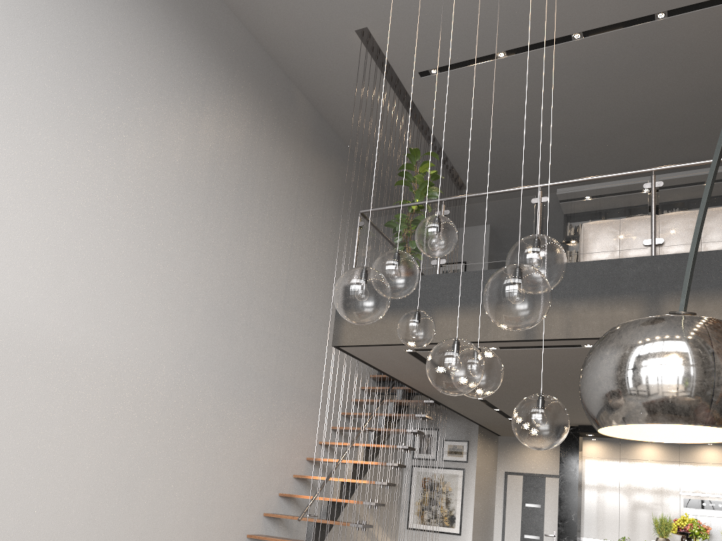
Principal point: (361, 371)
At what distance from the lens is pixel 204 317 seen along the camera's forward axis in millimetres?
5755

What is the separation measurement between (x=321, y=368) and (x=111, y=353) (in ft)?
10.4

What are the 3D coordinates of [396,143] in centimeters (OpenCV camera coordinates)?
(47, -299, 810)

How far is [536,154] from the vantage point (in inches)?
316

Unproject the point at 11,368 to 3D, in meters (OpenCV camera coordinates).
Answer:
(-2.31, -0.01, 4.09)

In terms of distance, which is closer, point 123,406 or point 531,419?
point 531,419

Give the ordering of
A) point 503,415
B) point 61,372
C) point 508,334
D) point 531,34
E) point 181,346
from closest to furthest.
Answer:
point 61,372 < point 508,334 < point 181,346 < point 531,34 < point 503,415

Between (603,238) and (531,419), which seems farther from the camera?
(603,238)

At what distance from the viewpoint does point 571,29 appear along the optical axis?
234 inches

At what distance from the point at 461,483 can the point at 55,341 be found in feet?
21.3

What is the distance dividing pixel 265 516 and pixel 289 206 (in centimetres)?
346

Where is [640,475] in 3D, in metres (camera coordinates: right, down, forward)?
(3.81, 1.42, 8.42)

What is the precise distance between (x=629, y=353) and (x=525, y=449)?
957 centimetres

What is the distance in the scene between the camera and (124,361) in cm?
492

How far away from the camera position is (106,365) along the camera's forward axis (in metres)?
4.76

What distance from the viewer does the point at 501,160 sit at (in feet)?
27.1

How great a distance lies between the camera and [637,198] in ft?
15.3

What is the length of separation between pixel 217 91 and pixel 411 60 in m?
2.11

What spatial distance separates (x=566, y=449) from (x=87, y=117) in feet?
23.0

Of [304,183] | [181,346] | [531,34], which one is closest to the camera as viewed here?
[181,346]

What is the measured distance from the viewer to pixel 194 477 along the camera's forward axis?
5609 millimetres

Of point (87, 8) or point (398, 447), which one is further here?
point (398, 447)

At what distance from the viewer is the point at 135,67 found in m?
5.04
